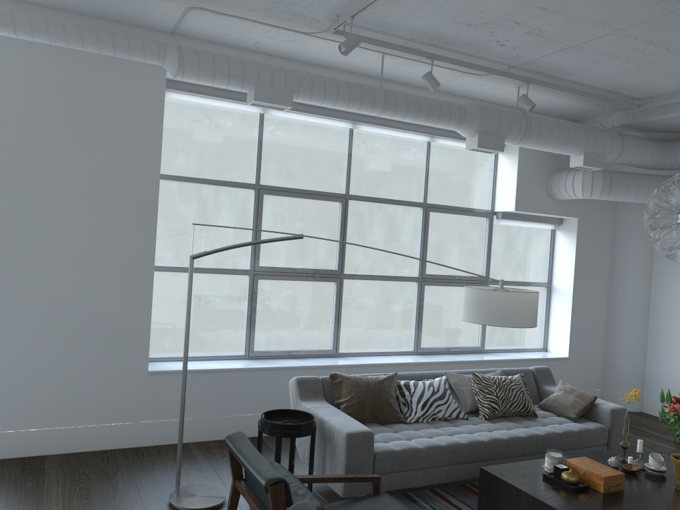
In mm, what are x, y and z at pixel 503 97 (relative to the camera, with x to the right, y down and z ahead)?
(1608, -1543, 5785)

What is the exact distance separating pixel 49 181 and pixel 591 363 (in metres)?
5.89

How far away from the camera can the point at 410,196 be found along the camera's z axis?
2551 centimetres

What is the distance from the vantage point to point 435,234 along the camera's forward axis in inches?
1020

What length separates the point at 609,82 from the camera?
16.7ft

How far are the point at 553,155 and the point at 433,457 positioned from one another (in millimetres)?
3925

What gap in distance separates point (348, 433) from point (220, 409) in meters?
1.68

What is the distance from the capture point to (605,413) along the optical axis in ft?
15.2

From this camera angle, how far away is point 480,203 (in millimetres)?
26624

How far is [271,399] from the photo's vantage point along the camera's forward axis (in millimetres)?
5075

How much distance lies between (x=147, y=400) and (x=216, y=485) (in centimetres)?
103

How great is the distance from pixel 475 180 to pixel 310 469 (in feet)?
81.8

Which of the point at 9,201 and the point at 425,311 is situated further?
the point at 425,311

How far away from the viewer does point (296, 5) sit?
389cm

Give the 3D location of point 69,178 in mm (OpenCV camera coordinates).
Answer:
(-1979, -561, 4307)

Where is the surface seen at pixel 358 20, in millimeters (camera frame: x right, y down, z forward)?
(126, -1621, 4066)

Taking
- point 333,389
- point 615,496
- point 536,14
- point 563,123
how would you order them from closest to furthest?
point 615,496 → point 536,14 → point 333,389 → point 563,123

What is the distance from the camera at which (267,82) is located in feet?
13.9

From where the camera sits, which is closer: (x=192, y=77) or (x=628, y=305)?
(x=192, y=77)

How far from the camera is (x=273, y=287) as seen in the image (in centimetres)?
2095

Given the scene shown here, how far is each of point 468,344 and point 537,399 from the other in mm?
21662

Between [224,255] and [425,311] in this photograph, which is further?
[425,311]

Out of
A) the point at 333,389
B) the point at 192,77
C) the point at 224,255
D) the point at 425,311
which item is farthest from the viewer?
the point at 425,311
